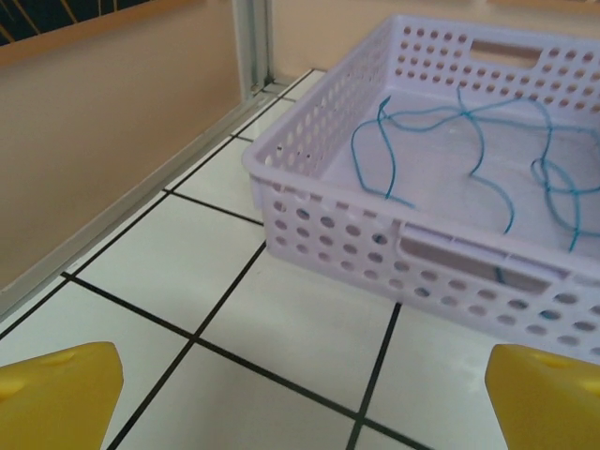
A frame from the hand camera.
1. Report the depth value at the surface at (54, 281). (Unit: inches)
~9.4 inches
2. Range to the lilac basket at (319, 187), in inches?
~7.4 inches
3. Given the surface at (240, 290) and the surface at (458, 108), return the one closer to the camera.
the surface at (240, 290)
4. Where along the depth axis is the surface at (32, 142), counting from the camera, in inches?
~10.7 inches
5. distance camera the surface at (212, 207)
(Unit: inches)
~11.5 inches
6. Need to know if the surface at (354, 261) is further from the camera than the surface at (568, 210). Answer yes or no.
no
